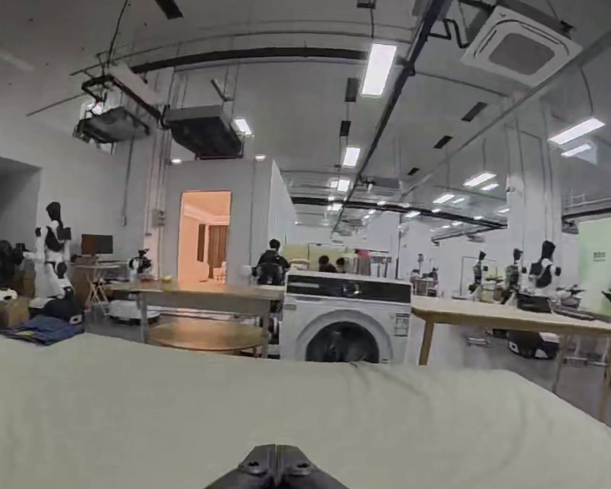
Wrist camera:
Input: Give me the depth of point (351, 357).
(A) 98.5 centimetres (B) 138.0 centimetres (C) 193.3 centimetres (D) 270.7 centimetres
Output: B
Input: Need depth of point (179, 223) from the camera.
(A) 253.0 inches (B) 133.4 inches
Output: A
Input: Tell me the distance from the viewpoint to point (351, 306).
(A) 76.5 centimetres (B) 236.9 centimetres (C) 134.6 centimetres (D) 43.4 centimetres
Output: C
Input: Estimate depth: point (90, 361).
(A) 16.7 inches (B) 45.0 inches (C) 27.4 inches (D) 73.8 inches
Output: C
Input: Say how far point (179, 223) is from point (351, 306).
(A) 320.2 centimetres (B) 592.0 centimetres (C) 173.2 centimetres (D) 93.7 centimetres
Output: B
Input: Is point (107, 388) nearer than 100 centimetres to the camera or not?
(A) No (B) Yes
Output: B
